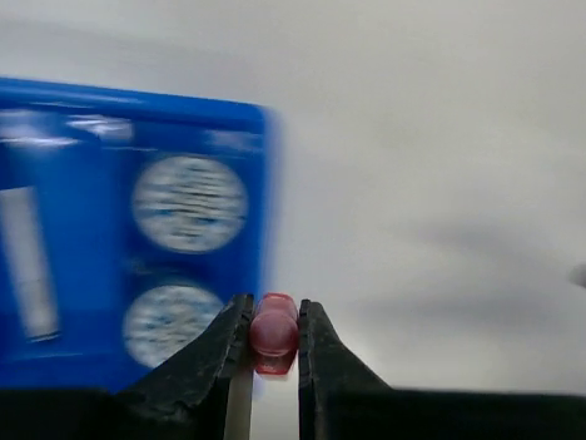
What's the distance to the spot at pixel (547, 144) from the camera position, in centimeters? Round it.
Its depth is about 49 centimeters.

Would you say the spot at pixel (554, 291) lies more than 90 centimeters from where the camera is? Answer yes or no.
No.

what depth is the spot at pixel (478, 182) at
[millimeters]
466 millimeters or so.

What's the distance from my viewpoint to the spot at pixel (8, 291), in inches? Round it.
13 inches, roughly.

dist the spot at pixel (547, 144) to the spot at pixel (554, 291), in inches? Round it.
It comes to 6 inches.

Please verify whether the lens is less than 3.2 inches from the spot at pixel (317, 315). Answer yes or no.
No.

